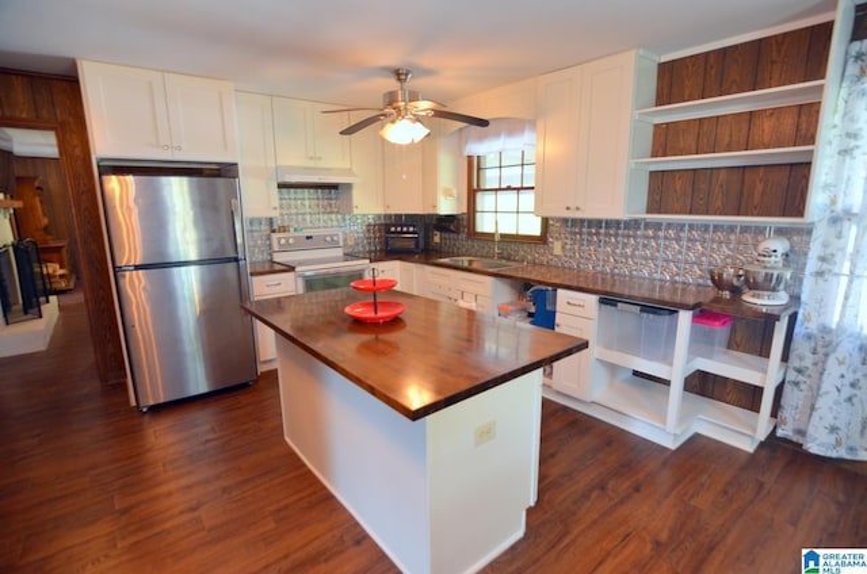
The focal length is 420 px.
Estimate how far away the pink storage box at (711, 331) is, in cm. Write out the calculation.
Opposite edges: (708, 311), (708, 356)
True size ≈ 29.6 cm
Size in pixels = 356 - 311 = 45 px
Depth = focal length * true size / size in pixels = 420 * 29.6 / 45 = 276.3 cm
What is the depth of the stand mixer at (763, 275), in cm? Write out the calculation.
Opposite edges: (767, 238), (767, 306)
True size ≈ 36.7 cm
Size in pixels = 306 - 238 = 68 px
Depth = focal length * true size / size in pixels = 420 * 36.7 / 68 = 226.7 cm
